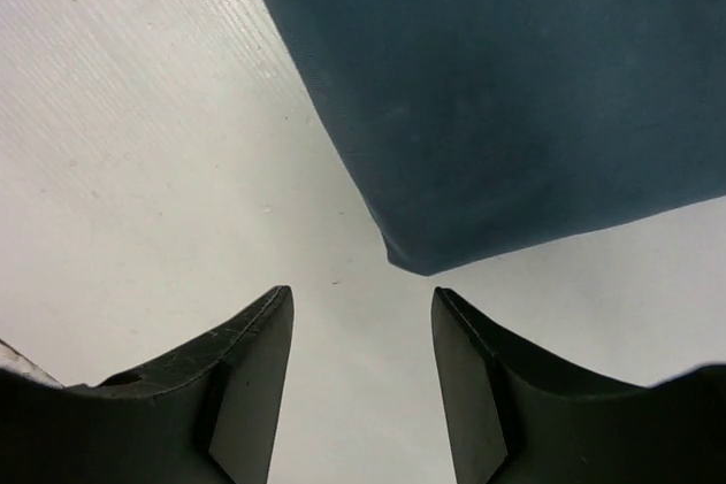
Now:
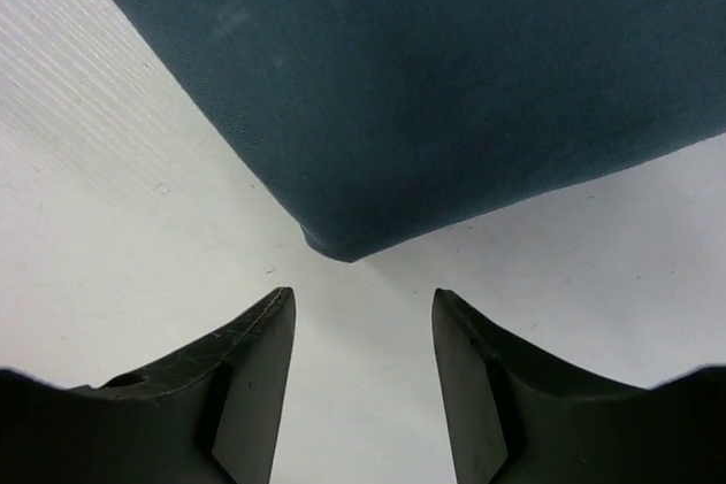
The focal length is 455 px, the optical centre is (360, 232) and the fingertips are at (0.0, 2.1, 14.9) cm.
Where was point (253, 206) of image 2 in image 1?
[336, 229]
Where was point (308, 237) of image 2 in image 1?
[393, 253]
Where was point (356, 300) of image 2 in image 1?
[403, 311]
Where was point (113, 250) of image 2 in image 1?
[208, 255]
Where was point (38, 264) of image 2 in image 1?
[137, 263]
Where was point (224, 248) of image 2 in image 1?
[303, 261]
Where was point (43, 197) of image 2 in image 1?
[165, 207]
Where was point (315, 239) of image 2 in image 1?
[402, 255]
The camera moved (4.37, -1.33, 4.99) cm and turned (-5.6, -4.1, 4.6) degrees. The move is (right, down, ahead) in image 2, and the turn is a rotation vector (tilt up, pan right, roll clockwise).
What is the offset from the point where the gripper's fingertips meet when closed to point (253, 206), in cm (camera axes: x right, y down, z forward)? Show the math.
Match in image 1: (336, 229)
Lens distortion: small
With the camera's turn undone = (336, 229) rotated by (5.6, 4.1, -4.6) degrees = (367, 185)
Disparity in x = 367 - 253 = 114 px
Pixels from centre = 367 - 360 = 7 px
Depth = (focal length * move right - pixels from centre * move ahead) / disparity = (455 * 4.37 - 7 * 4.99) / 114 = (1988.35 - 34.93) / 114 = 1953.42 / 114 = 17.1 cm
Right of the camera = (x - centre x) * depth / focal length = (253 - 360) * 17.1 / 455 = -4.0 cm
Down from the camera = (y - centre y) * depth / focal length = (206 - 232) * 17.1 / 455 = -1.0 cm
Offset = (right, down, depth) - fingertips = (-4.0, -1.0, 17.1) - (0.0, 2.1, 14.9) = (-4.0, -3.1, 2.2) cm
If I closed now, would that point be between the fingertips? no
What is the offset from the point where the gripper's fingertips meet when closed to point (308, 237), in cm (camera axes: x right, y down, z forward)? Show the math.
Match in image 1: (393, 253)
Lens distortion: small
With the camera's turn undone = (393, 253) rotated by (5.6, 4.1, -4.6) degrees = (426, 204)
Disparity in x = 426 - 308 = 118 px
Pixels from centre = 426 - 360 = 66 px
Depth = (focal length * move right - pixels from centre * move ahead) / disparity = (455 * 4.37 - 66 * 4.99) / 118 = (1988.35 - 329.34) / 118 = 1659.01 / 118 = 14.1 cm
Right of the camera = (x - centre x) * depth / focal length = (308 - 360) * 14.1 / 455 = -1.6 cm
Down from the camera = (y - centre y) * depth / focal length = (237 - 232) * 14.1 / 455 = 0.2 cm
Offset = (right, down, depth) - fingertips = (-1.6, 0.2, 14.1) - (0.0, 2.1, 14.9) = (-1.6, -1.9, -0.8) cm
If I closed now, would that point be between the fingertips? no
